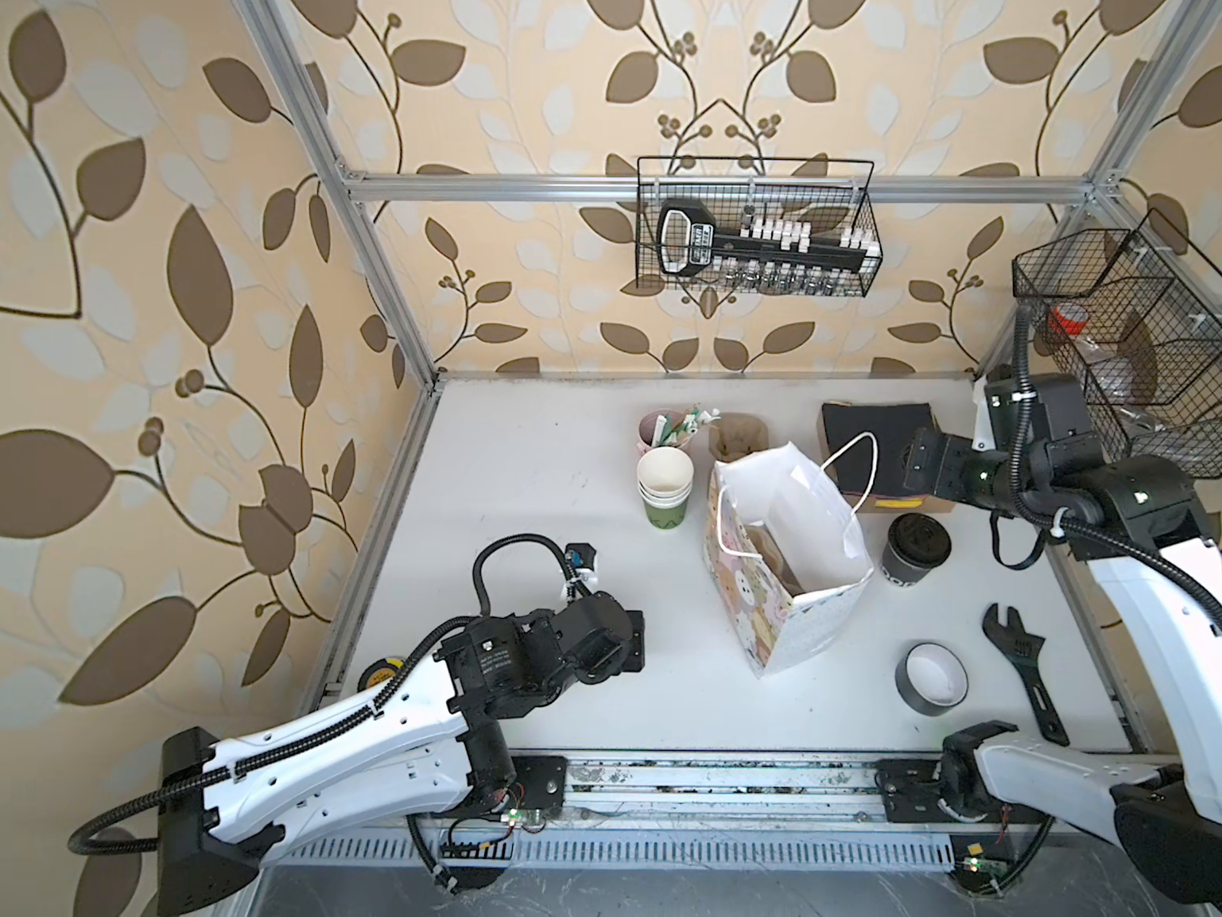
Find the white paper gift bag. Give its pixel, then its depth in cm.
(788, 565), 90.0 cm
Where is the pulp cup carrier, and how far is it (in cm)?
(766, 547), 91.8 cm
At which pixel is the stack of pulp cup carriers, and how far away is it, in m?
(734, 435), 1.103 m
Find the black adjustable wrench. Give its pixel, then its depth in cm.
(1023, 647), 85.7 cm
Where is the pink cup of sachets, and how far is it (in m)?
(657, 427), 0.900 m
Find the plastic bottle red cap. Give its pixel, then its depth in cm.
(1104, 358), 70.4 cm
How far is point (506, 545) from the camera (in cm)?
70.7
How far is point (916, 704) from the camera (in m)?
0.82
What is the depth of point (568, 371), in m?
1.25
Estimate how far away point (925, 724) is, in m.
0.81
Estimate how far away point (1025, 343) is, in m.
0.47
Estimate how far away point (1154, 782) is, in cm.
47.7
